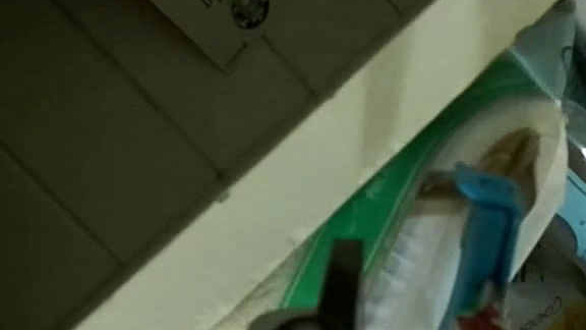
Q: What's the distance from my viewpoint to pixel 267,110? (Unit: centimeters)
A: 49.7 cm
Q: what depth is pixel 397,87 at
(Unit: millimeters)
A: 188 mm
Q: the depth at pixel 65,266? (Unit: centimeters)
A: 46.9 cm
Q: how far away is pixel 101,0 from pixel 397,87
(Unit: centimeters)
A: 33.1 cm
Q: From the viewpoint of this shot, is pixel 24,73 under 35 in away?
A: yes
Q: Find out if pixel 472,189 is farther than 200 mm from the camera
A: no
